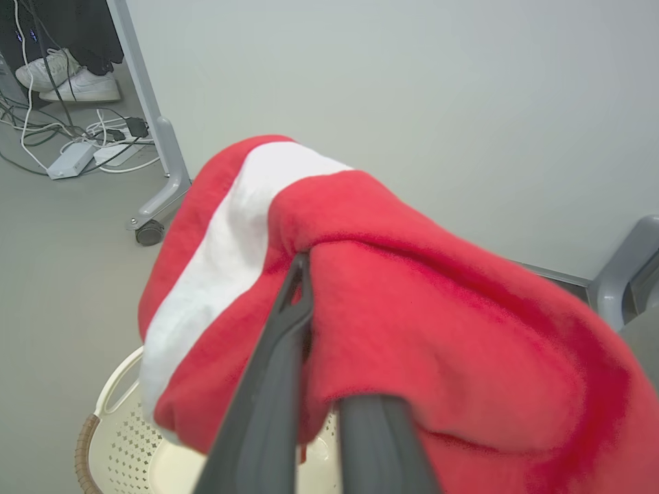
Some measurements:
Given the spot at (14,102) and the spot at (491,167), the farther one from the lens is the spot at (14,102).
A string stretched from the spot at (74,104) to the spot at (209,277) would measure one hundred seventy-four centimetres.
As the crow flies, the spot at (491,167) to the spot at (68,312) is eighty-four centimetres.
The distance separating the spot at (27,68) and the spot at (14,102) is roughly twenty-four centimetres.
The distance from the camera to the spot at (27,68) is one hundred twenty centimetres.
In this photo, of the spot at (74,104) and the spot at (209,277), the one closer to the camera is the spot at (209,277).
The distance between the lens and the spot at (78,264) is seventy-five centimetres.
